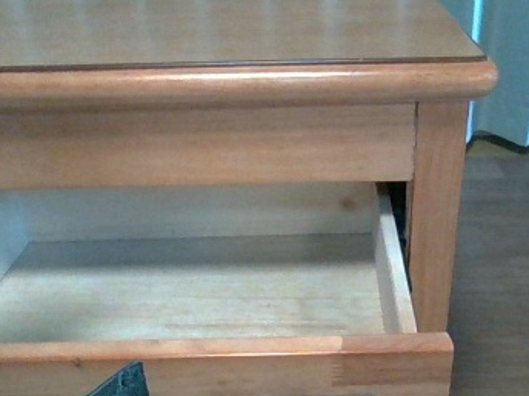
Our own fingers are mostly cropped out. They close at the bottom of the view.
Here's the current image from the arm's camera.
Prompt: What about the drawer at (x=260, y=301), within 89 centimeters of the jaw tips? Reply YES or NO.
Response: YES

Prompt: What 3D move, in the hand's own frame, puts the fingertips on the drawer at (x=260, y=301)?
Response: left by 7.3 centimeters, down by 22.7 centimeters, forward by 33.6 centimeters

